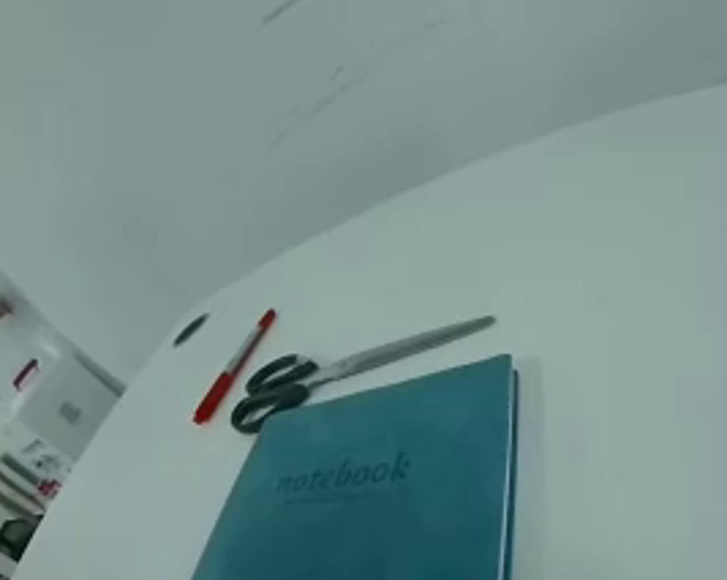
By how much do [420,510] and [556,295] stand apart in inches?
5.20

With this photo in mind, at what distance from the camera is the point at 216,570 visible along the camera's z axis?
0.138 metres

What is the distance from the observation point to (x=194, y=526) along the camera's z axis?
0.203 metres

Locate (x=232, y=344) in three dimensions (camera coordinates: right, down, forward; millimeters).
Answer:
(-133, 51, 417)

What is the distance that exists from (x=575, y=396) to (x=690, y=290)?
3.04 inches

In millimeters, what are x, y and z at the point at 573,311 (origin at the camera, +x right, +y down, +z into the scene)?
(98, 6, 181)

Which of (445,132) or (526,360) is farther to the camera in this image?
(445,132)

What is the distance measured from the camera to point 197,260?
0.933 metres

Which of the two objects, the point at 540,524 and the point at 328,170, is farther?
the point at 328,170

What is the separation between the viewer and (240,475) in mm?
180

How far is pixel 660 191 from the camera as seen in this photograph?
0.232 metres

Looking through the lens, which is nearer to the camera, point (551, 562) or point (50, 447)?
point (551, 562)

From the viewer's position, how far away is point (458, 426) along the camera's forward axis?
0.141 meters

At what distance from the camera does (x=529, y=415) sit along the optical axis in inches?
5.65

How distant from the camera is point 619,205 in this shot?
24.2cm

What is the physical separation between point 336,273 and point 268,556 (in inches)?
11.69

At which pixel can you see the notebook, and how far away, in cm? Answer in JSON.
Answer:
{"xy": [377, 516], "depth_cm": 12.7}

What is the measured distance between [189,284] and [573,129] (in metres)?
0.850
